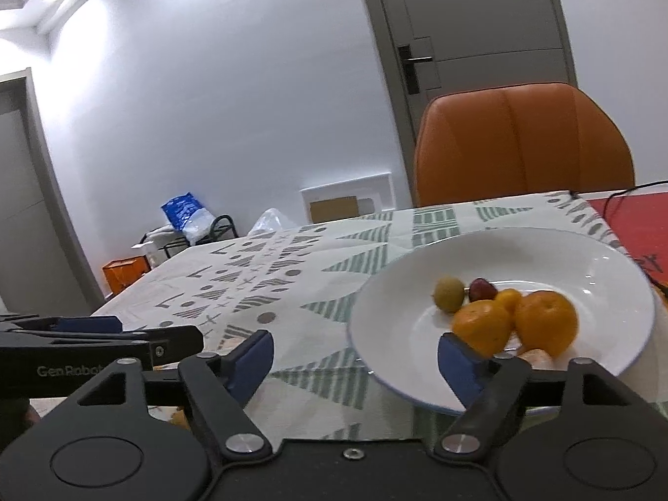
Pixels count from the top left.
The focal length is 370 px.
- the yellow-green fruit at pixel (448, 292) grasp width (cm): 2
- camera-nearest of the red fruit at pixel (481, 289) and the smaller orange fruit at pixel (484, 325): smaller orange fruit
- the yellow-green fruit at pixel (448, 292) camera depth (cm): 27
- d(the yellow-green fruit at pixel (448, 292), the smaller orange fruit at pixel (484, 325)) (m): 0.06
